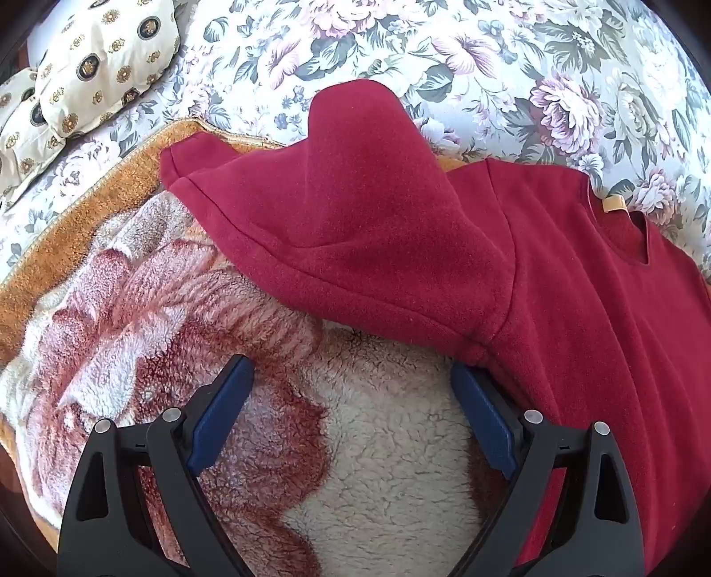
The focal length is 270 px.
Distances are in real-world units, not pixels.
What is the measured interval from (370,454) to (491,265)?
93mm

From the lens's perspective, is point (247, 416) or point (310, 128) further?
point (310, 128)

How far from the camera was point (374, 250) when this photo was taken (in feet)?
0.37

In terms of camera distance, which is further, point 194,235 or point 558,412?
point 194,235

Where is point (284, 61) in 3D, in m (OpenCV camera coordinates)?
(-0.076, -0.258, 0.218)

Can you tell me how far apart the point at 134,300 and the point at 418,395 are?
0.585 feet

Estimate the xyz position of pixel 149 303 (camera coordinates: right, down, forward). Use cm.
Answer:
(-12.4, 0.8, 13.4)

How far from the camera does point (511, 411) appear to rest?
7.2cm

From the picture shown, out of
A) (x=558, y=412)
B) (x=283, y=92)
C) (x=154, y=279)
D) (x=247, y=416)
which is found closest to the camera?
(x=558, y=412)

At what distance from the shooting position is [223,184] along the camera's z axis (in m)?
0.19

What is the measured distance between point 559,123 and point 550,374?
237 mm

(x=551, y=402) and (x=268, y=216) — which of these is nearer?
(x=551, y=402)

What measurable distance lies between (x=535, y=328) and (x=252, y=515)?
13.8cm

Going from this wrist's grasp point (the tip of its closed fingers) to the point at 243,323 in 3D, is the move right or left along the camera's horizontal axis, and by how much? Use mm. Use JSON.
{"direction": "left", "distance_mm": 52}

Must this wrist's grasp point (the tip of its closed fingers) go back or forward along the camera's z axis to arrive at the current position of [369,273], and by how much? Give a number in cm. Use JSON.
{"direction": "back", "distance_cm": 2.0}

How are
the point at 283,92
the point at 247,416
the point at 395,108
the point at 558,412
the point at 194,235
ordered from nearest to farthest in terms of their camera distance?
the point at 558,412, the point at 247,416, the point at 395,108, the point at 194,235, the point at 283,92

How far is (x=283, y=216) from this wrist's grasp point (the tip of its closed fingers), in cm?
9.3

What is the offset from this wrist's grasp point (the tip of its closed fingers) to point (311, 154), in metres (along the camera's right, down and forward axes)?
(-0.022, -0.111, 0.006)

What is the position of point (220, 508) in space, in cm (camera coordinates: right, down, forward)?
(-5.2, 8.7, 7.3)

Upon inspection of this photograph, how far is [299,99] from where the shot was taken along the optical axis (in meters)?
0.24

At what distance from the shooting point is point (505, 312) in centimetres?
9.8

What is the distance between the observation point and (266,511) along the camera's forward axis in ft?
0.25

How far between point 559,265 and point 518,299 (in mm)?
52

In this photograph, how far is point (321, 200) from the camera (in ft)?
0.42

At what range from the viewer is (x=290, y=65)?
0.721 feet

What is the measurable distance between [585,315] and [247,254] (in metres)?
0.18

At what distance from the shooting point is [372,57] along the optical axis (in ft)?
0.64
